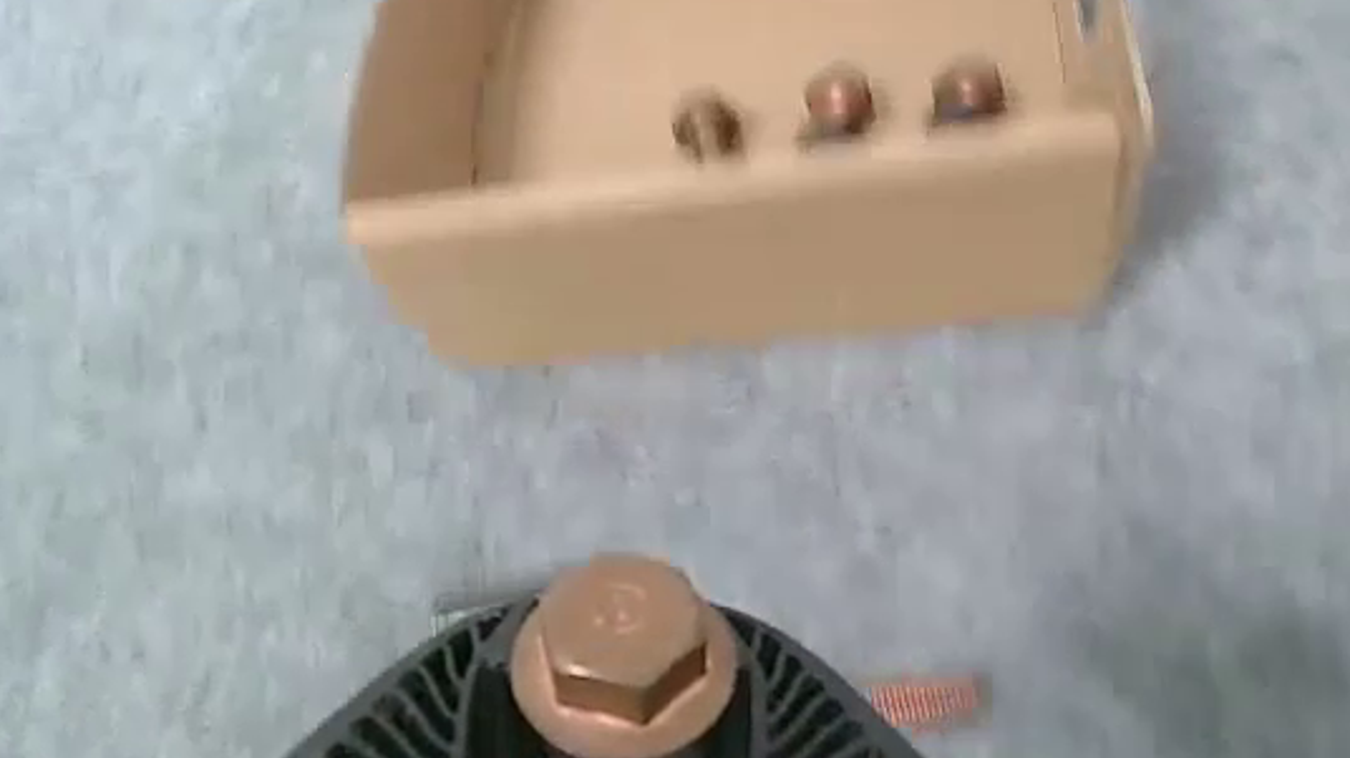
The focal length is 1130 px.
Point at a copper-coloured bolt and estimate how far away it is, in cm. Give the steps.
Position in the image: (968, 91)
Edge pixels: (933, 95), (1003, 85)
Size in pixels = √((1003 − 933)² + (95 − 85)²) = 71 px
Physical size ≈ 1.9 cm
Depth = focal length × physical size / size in pixels = 1130 × 1.9 / 71 = 30.2 cm
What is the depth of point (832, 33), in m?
0.365
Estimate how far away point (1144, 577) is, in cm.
26.4
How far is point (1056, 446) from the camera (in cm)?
28.4
